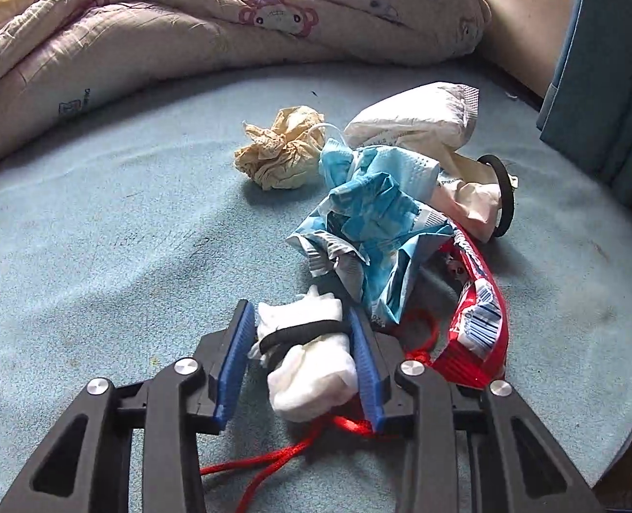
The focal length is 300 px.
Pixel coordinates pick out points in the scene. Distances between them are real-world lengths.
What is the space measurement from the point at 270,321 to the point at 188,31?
351 mm

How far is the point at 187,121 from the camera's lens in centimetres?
24.5

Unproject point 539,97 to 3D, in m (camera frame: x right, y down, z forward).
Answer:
(0.444, -0.300, 0.404)

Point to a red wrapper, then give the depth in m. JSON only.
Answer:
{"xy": [476, 326], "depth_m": 0.102}

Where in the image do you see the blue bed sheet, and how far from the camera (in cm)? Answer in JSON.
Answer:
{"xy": [110, 257], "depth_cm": 14.0}

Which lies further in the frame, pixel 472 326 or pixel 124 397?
pixel 472 326

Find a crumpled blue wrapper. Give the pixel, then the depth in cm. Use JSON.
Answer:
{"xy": [369, 228], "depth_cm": 13.2}

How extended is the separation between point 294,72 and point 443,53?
27.5 cm

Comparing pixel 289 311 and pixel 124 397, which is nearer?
pixel 124 397

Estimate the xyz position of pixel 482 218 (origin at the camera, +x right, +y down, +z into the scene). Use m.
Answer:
(0.090, -0.020, 0.144)

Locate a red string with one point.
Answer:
[284, 455]

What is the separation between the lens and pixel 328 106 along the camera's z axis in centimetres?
27.8

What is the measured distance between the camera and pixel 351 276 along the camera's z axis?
0.123 metres

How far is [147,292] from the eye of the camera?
12.9cm

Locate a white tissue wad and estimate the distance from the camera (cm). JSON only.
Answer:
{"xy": [310, 370], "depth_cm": 9.1}

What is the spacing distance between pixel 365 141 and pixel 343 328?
12.2 centimetres

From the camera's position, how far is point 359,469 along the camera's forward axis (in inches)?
3.56

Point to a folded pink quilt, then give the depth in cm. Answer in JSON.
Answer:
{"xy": [159, 24], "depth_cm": 23.4}

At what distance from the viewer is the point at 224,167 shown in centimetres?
19.7

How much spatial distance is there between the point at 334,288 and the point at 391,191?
5.2cm

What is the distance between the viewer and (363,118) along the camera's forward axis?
0.176m

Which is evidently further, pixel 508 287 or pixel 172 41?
pixel 172 41

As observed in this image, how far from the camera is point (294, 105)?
0.901 ft
